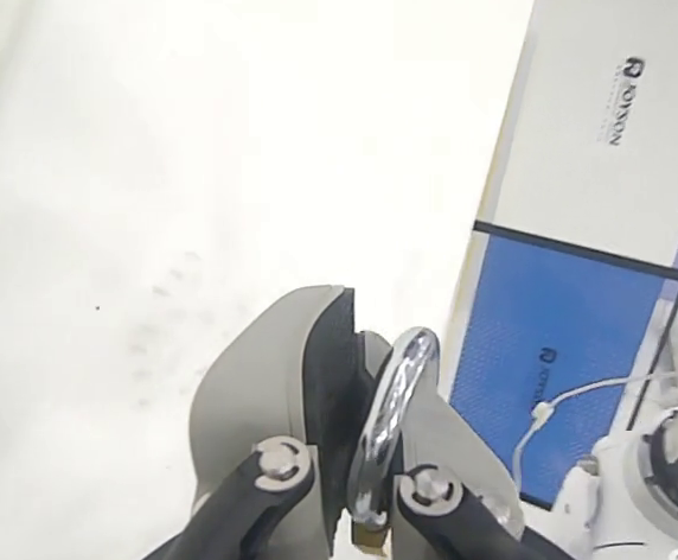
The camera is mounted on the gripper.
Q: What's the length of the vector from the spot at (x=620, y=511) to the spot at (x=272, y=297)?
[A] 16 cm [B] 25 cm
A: [B] 25 cm
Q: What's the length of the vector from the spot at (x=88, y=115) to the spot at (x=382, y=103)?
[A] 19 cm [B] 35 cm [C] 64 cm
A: [A] 19 cm
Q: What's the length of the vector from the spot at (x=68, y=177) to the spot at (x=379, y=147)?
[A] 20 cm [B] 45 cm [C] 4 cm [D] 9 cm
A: [A] 20 cm
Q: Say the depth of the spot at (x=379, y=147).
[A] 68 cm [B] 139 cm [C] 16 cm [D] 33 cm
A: [D] 33 cm
